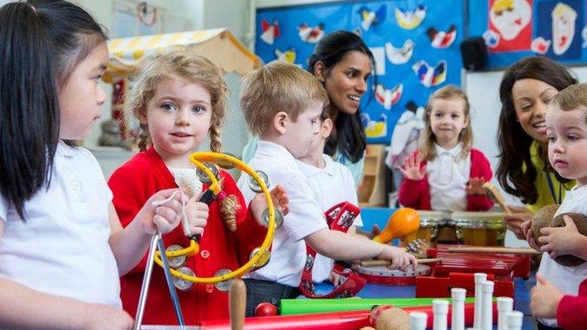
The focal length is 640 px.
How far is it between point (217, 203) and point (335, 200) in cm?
58

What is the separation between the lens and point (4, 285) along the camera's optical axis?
36.8 inches

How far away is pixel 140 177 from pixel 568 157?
973mm

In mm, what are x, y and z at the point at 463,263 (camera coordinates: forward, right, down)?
(1681, 447, 260)

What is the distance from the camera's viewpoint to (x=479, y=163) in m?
3.28

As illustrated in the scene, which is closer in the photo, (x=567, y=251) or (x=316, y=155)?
(x=567, y=251)

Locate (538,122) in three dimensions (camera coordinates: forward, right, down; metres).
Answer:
(2.14, 0.82, -0.14)

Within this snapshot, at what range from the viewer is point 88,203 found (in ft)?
3.68

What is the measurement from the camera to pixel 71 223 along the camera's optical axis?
3.50 feet

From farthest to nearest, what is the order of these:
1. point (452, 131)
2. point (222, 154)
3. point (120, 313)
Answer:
1. point (452, 131)
2. point (222, 154)
3. point (120, 313)

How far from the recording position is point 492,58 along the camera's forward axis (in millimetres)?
4929

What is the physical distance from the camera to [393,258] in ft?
5.47

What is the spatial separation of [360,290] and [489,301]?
632 mm

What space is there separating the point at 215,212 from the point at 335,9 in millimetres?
4448

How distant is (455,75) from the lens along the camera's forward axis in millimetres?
5072

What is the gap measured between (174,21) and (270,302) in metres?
4.35

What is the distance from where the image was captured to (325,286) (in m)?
1.85

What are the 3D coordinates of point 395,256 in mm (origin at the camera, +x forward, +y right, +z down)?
(1664, 266, 239)

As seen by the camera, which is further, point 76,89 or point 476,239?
point 476,239

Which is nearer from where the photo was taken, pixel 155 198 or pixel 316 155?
pixel 155 198

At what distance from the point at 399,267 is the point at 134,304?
695 millimetres

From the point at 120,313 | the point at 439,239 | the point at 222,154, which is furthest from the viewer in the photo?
the point at 439,239

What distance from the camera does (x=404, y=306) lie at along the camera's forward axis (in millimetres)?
1339
